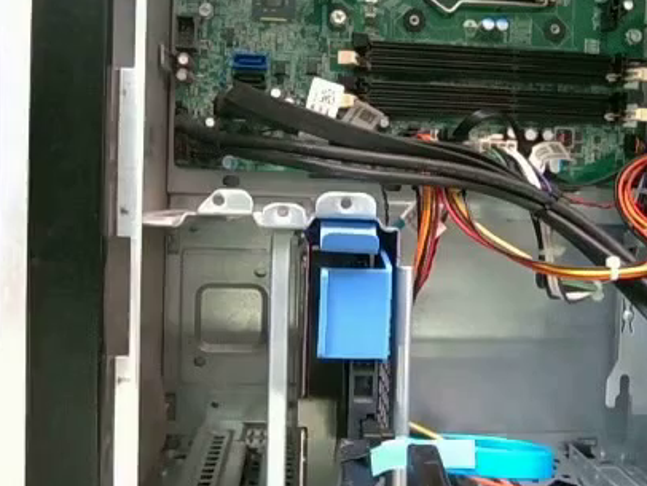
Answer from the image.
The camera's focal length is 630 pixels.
In this image, the point at (593, 397) is behind the point at (282, 110) by roughly 10.0 centimetres.
In this image, the point at (598, 247) is behind the disk at (357, 308) by roughly 7.2 centimetres.
In this image, the point at (290, 121) is behind the point at (317, 303) by roughly 6.6 centimetres.
The Euclidean distance from the point at (593, 397) to the disk at (357, 308) measures 23.3 centimetres.
By my estimate, the point at (32, 258) is 16.2 centimetres from the camera.
